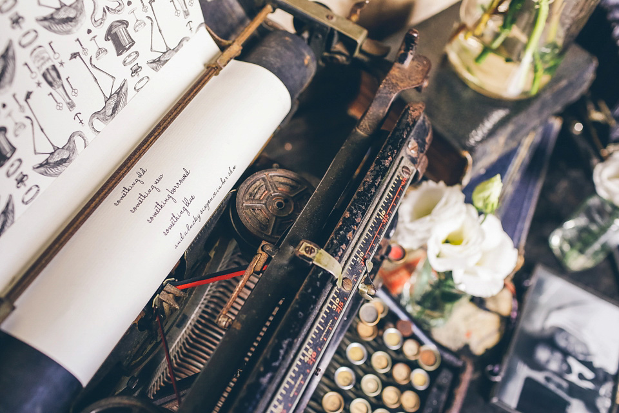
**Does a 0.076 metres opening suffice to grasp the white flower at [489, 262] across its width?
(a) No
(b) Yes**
b

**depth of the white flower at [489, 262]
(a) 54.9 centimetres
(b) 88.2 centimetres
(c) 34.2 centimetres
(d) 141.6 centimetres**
c

